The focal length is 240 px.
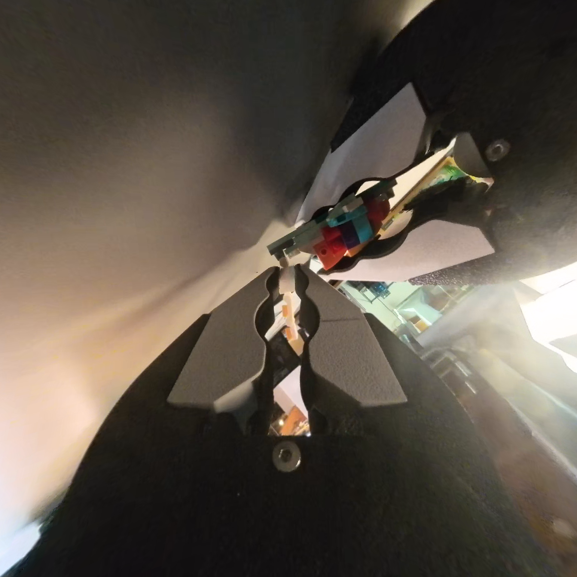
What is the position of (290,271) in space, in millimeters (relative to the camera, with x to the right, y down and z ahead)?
(1, -10, 139)

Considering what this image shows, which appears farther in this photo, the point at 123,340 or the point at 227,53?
the point at 123,340

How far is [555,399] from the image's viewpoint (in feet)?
7.367

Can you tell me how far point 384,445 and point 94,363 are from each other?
13.9 cm

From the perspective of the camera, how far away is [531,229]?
0.083 meters

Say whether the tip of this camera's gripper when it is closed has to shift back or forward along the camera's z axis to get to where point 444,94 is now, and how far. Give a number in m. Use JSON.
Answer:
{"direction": "back", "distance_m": 0.073}

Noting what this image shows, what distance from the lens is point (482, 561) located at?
0.124 feet

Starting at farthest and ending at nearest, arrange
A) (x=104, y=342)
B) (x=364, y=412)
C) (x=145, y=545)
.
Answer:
1. (x=104, y=342)
2. (x=364, y=412)
3. (x=145, y=545)

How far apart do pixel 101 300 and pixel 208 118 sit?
2.96 inches

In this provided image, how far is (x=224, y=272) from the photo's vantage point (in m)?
0.153

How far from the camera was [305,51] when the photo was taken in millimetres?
74

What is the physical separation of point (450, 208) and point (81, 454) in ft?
1.145

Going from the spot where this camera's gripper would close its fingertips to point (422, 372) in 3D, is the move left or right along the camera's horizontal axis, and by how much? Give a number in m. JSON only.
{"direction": "right", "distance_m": 0.040}

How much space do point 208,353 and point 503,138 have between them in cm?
11.5

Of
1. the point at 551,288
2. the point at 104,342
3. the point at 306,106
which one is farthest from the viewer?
the point at 551,288

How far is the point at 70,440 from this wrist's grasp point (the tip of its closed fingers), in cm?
20.9

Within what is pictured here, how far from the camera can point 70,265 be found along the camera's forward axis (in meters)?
0.072

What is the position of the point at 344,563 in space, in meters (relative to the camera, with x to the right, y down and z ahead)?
(0.009, 0.043, 0.038)

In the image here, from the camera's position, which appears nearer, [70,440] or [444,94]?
[444,94]

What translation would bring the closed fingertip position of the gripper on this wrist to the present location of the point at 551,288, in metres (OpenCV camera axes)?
(0.699, 0.014, 0.489)

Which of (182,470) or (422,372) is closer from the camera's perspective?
(182,470)

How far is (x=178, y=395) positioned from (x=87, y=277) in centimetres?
5.0

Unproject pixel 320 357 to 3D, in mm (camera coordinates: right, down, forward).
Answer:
(10, 22, 77)

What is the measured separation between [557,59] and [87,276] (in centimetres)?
14.6

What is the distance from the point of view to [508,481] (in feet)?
7.958

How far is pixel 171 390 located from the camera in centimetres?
6.7

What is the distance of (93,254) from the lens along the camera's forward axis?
7.4 centimetres
